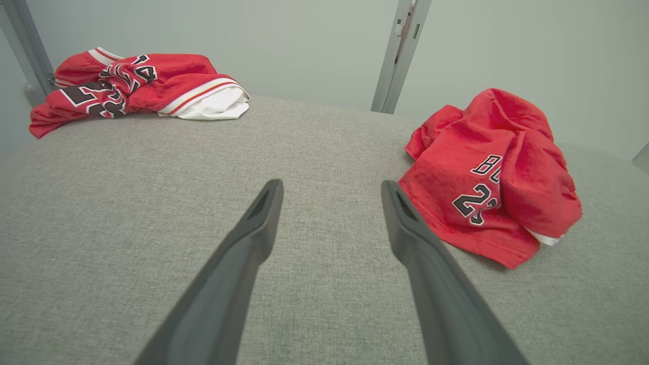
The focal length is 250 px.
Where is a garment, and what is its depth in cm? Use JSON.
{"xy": [488, 185], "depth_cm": 21.0}
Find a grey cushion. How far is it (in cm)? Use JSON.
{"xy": [129, 190], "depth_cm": 22.1}
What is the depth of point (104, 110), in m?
0.316
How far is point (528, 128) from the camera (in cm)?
24.4
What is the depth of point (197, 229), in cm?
20.0
